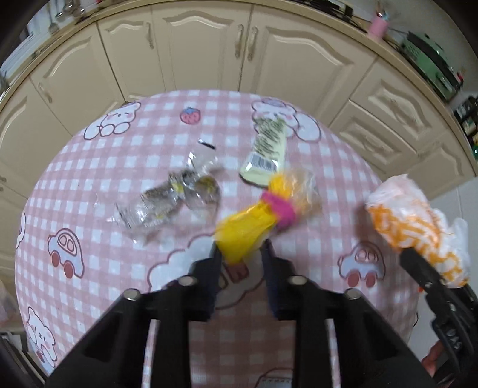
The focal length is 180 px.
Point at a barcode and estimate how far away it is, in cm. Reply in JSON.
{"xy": [259, 162], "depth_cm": 16.2}
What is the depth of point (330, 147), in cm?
17.7
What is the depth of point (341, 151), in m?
0.18
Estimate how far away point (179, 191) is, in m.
0.13
